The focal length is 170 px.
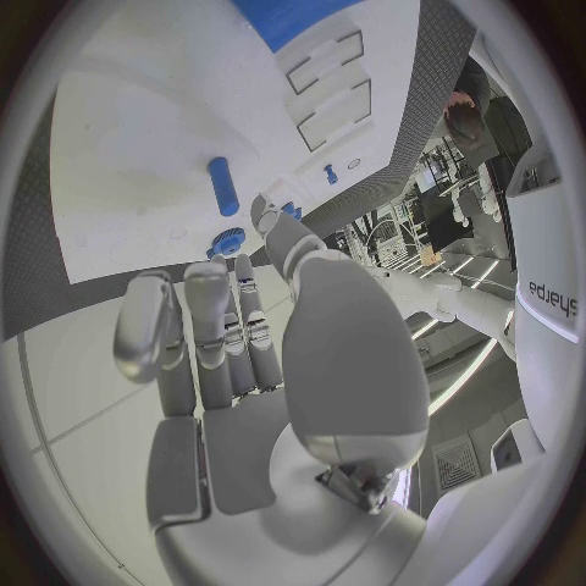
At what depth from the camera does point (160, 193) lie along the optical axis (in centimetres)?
11.5

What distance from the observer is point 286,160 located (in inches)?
6.41

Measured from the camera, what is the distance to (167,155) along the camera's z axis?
89 millimetres

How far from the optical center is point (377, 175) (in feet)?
0.98

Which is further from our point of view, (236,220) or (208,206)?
(236,220)

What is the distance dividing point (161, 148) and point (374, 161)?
0.991 feet

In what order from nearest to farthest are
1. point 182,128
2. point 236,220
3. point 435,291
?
1. point 182,128
2. point 236,220
3. point 435,291

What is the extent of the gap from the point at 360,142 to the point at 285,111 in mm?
123

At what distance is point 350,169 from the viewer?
226mm

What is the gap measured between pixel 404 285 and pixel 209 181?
0.46 meters

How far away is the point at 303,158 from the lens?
16.9 centimetres

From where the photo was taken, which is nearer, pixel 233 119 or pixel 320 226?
pixel 233 119

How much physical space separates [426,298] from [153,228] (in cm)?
60.0

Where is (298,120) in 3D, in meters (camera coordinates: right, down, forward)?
(0.009, -0.110, 0.105)

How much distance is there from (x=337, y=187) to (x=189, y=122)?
26.3 centimetres

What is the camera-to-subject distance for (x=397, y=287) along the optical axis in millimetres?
370

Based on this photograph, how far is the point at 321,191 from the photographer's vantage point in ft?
0.88

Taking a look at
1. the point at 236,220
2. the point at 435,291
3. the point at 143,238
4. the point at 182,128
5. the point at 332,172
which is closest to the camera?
the point at 182,128

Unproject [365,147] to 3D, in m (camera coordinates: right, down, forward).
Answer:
(0.109, -0.162, 0.182)

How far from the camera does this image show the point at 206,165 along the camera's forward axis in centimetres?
12.0

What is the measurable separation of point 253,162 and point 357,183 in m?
0.26

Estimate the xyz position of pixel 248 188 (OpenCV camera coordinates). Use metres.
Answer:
(-0.047, -0.101, 0.183)

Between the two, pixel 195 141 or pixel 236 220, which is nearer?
pixel 195 141
